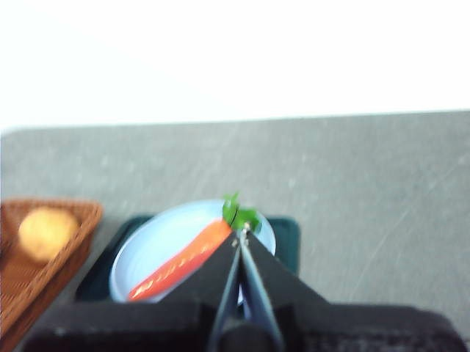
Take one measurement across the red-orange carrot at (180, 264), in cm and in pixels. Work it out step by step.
Real size ≈ 13.2 cm
Edge pixels: (141, 298), (228, 224)
Size in pixels = √((228 − 141)² + (298 − 224)²) = 114 px
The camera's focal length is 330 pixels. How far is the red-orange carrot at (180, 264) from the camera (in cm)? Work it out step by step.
Depth = focal length × real size ÷ size in pixels = 330 × 13.2 ÷ 114 = 38.2 cm
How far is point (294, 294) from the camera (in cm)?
8.2
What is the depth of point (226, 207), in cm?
43.3
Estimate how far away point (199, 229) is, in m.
0.465
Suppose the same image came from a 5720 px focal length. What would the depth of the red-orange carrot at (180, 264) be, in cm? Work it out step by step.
Depth = focal length × real size ÷ size in pixels = 5720 × 13.2 ÷ 114 = 662.3 cm
